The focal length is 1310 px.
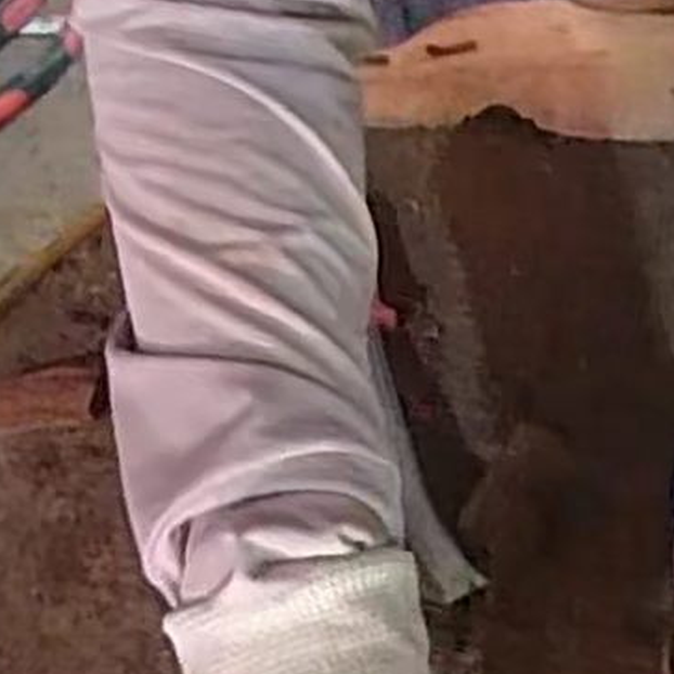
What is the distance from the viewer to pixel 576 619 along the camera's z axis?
50.5cm

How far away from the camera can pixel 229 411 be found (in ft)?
1.045

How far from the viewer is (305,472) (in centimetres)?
31.0

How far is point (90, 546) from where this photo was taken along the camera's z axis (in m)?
0.528

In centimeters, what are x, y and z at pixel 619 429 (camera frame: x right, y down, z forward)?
(11.9, 3.9, 55.4)

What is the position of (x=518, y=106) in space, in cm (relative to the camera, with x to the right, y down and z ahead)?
(9.0, -11.4, 64.0)

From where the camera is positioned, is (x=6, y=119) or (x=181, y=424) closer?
(x=181, y=424)

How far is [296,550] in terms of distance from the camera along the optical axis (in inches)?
11.82

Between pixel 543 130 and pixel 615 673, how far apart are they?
0.903 ft

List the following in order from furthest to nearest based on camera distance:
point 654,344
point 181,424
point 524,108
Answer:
1. point 524,108
2. point 654,344
3. point 181,424

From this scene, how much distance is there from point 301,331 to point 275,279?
0.60 inches

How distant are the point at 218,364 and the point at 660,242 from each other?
334 mm

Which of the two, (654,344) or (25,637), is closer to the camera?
(25,637)

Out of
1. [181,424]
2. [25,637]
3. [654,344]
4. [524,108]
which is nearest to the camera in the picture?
[181,424]

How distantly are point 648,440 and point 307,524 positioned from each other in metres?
0.290

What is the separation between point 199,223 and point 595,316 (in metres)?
0.285

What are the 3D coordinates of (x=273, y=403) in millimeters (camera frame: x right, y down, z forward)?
(-15, 16, 317)

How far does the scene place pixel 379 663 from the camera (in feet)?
0.991

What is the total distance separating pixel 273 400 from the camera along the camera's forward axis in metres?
0.317

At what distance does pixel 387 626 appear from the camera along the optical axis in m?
0.306

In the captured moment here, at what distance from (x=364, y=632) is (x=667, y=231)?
358mm

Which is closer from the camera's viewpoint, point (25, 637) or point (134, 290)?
point (134, 290)

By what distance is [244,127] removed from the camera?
1.138 feet
